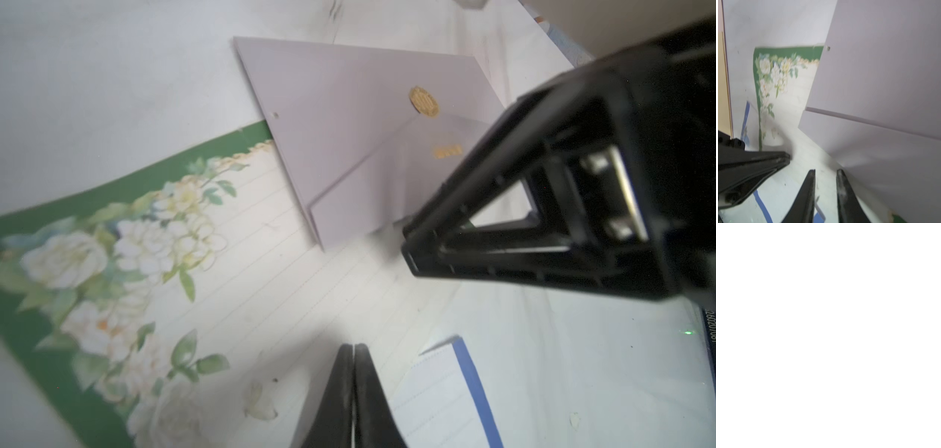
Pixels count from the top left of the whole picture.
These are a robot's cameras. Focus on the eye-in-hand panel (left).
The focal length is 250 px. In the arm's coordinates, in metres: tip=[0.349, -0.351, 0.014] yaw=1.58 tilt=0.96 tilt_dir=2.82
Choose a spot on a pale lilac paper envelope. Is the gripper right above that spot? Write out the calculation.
Pale lilac paper envelope: pixel (348, 116)
Going straight down, the gripper lands at: (350, 359)
Error right in the image ≈ -0.004 m
Error up in the image ≈ 0.112 m
Image right, in the arm's axes = (cos(yaw), sin(yaw)) = (cos(1.58), sin(1.58)) = (-0.009, 1.000)
Image up, in the arm's axes = (-sin(yaw), cos(yaw)) = (-1.000, -0.009)
Move = error right × image right + error up × image up = -0.004 × (-0.009, 1.000) + 0.112 × (-1.000, -0.009) = (-0.112, -0.005) m
Target = tip + move = (0.349, -0.351) + (-0.112, -0.005) = (0.237, -0.356) m
Length of the move = √((-0.112)² + (-0.005)²) = 0.112 m
Lined up (within 0.02 m)? 0.112 ≥ 0.02, so no
